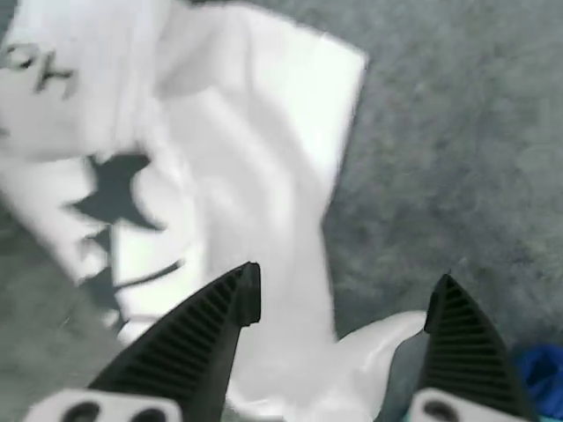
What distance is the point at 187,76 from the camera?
0.193 m

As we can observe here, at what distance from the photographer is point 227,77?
7.66 inches

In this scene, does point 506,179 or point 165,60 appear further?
point 506,179

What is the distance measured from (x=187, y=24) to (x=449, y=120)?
141 millimetres

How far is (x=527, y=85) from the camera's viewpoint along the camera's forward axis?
21.3 centimetres

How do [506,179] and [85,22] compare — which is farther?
[506,179]

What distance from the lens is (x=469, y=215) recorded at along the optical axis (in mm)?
214

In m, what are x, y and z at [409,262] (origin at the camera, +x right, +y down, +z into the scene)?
(0.069, 0.028, 0.213)

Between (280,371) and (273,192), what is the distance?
9.4cm

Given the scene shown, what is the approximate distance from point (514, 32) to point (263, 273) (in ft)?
0.607

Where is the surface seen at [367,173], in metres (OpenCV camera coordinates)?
(0.045, -0.019, 0.206)

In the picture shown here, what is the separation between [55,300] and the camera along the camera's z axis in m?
0.194

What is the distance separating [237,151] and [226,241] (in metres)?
0.045

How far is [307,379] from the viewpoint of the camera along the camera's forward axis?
212 millimetres

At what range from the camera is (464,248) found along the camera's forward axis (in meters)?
0.216

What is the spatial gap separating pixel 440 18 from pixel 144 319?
8.47 inches

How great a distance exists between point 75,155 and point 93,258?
0.050 metres

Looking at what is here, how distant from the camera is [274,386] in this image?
210 millimetres

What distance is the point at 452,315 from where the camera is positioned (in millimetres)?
101

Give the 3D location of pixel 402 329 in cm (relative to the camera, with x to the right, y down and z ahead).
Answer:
(6.6, 6.5, 21.5)
